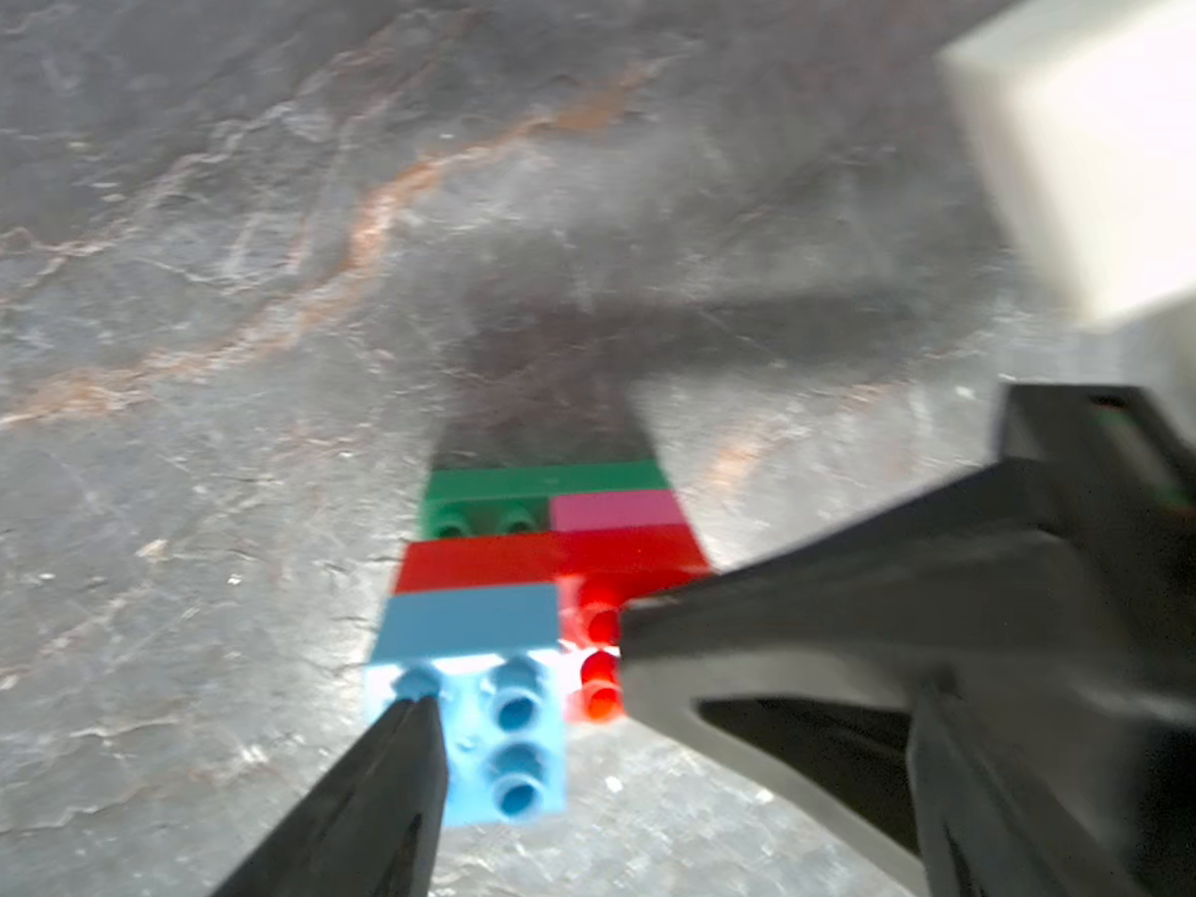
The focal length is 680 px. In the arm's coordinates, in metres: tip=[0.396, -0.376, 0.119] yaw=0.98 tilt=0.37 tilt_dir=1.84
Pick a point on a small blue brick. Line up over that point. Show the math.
Small blue brick: pixel (495, 719)
Spot straight below the gripper: (616, 600)
Error right in the image ~ -0.024 m
Error up in the image ~ -0.008 m
Image right, in the arm's axes = (cos(yaw), sin(yaw)) = (cos(0.98), sin(0.98)) = (0.557, 0.830)
Image up, in the arm's axes = (-sin(yaw), cos(yaw)) = (-0.830, 0.557)
Move = error right * image right + error up * image up = -0.024 * (0.557, 0.830) + (-0.008) * (-0.830, 0.557) = (-0.007, -0.024) m
Goal = tip + move = (0.396, -0.376) + (-0.007, -0.024) = (0.389, -0.400) m
Length of the move = sqrt((-0.007)**2 + (-0.024)**2) = 0.025 m
Already lined up (within 0.02 m)? 0.025 >= 0.02, so no
